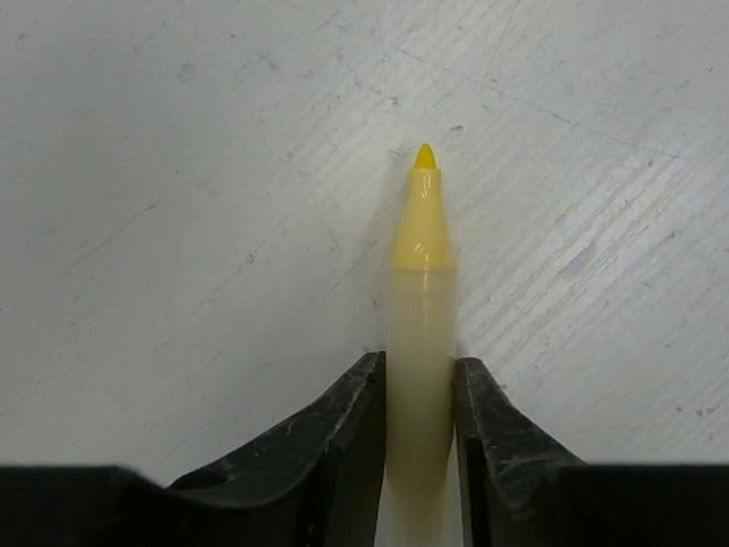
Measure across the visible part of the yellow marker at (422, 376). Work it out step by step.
Physical size ≈ 1.4 cm
Opposite edges: (387, 376), (450, 377)
Size in pixels = sqrt((450 - 387)^2 + (377 - 376)^2) = 63 px
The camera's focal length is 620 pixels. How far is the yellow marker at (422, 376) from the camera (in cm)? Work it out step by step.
Distance from the camera = focal length * physical size / size in pixels = 620 * 1.4 / 63 = 13.8 cm
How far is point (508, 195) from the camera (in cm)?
15.1
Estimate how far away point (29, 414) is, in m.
0.15
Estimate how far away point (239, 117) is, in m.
0.14
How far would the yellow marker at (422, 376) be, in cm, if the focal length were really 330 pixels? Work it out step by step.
Distance from the camera = focal length * physical size / size in pixels = 330 * 1.4 / 63 = 7.3 cm
